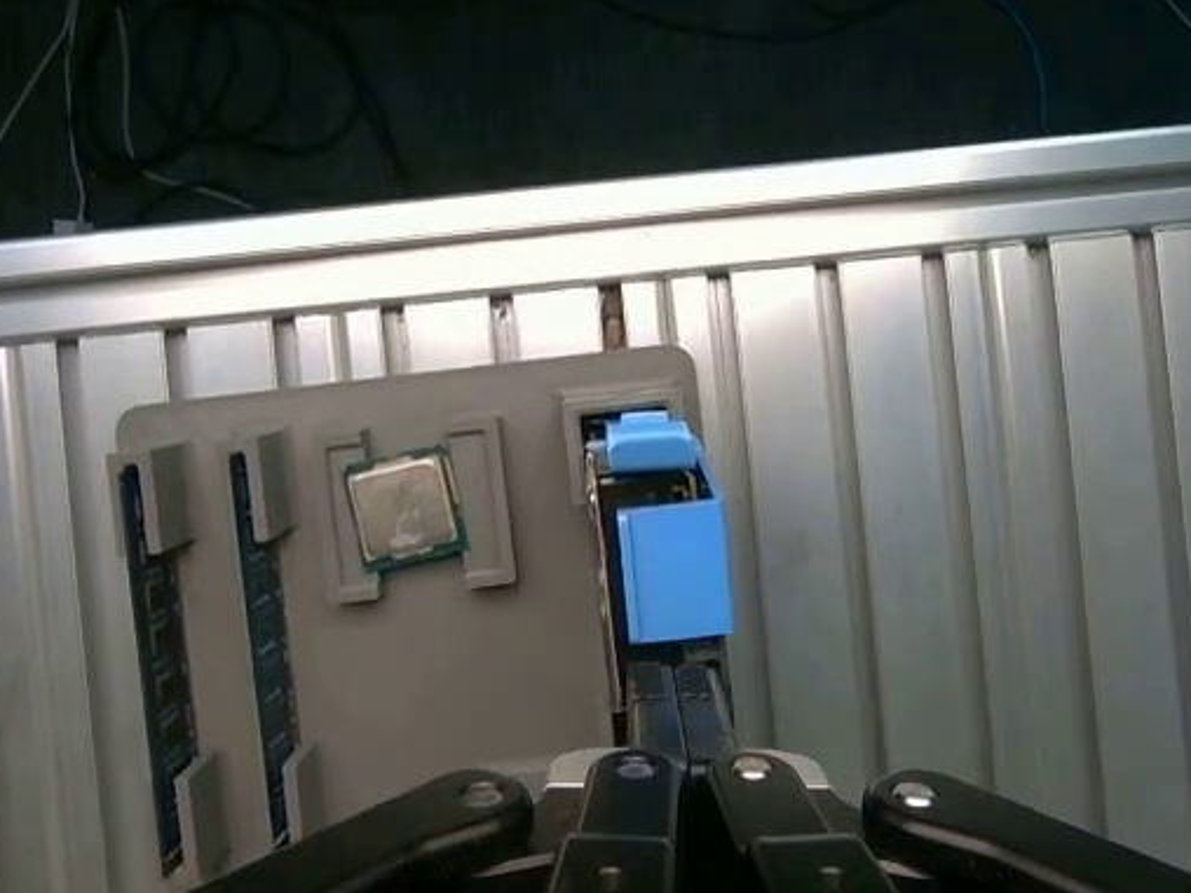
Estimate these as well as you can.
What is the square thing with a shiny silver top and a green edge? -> It is a computer processor chip.
Planning a pinch grasp: is the processor chip @ (409,507) narrower than the 72 millimetres finger gap? -> yep
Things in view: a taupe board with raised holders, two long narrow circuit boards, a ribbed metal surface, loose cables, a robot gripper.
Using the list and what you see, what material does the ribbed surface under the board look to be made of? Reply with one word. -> Metal
Compute the depth of the grey tray @ (460,713) in camera coordinates. No need to be exact. Reply in plain English. -> In camera coordinates, the grey tray @ (460,713) has a depth of 329 millimetres.
In this image, which is closer: the object @ (662,559) or the processor chip @ (409,507)? Reply in plain English. -> The object @ (662,559) and the processor chip @ (409,507) differ in depth, and the closer of them is the object @ (662,559).
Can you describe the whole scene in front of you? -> A grey-brown board with raised holders lies on a ribbed silver metal surface, holding two long narrow circuit boards, a square chip and a part with bright blue pieces. Your black gripper reaches in from the bottom, with its fingers close together near the blue part. Beyond the metal edge is a dark area with loose cables.
